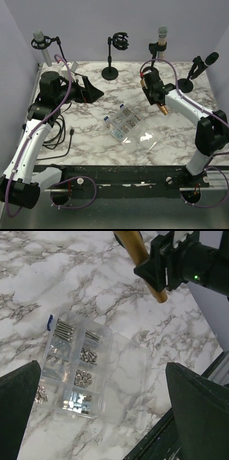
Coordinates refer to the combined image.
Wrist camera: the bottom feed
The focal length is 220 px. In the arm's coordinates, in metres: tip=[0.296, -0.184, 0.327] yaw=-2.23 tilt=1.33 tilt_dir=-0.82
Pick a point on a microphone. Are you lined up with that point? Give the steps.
Microphone: at (130, 240)
Going straight down, the gripper lands at: (18, 409)
Gap right in the image ≈ 0.105 m
Gap up in the image ≈ 0.273 m
Image right, in the arm's axes = (cos(yaw), sin(yaw)) = (cos(-2.23), sin(-2.23)) = (-0.612, -0.790)
Image up, in the arm's axes = (-sin(yaw), cos(yaw)) = (0.790, -0.612)
Move = gap right × image right + gap up × image up = 0.105 × (-0.612, -0.790) + 0.273 × (0.790, -0.612) = (0.151, -0.250) m
Goal = tip + move = (0.296, -0.184) + (0.151, -0.250) = (0.447, -0.434) m
Distance to move = √(0.151² + (-0.250)²) = 0.292 m
Lined up (within 0.02 m)? 0.292 ≥ 0.02, so no
